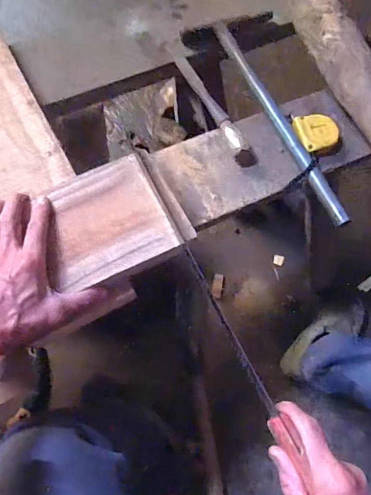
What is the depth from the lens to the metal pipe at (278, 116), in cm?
55.8
